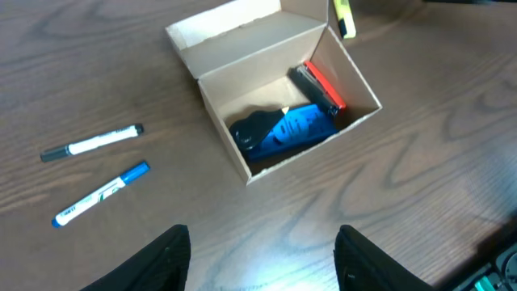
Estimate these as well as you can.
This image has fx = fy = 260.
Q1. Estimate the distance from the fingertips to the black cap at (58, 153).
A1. 0.390 m.

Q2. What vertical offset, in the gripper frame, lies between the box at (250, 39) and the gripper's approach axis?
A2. Up: 0.044 m.

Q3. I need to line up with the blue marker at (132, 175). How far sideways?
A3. Left: 0.180 m.

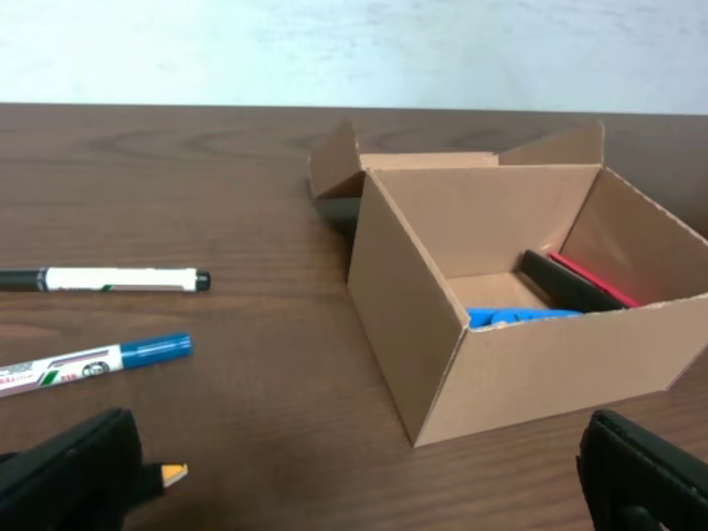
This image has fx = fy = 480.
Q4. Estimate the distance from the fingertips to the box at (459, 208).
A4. 0.267 m.

